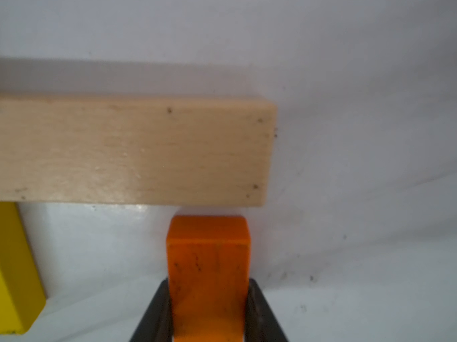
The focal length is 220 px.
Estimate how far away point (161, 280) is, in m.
0.097
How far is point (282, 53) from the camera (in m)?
0.066
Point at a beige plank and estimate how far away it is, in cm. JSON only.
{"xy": [127, 150], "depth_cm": 6.2}
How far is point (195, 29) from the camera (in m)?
0.063
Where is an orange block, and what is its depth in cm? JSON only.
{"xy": [208, 242], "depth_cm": 7.0}
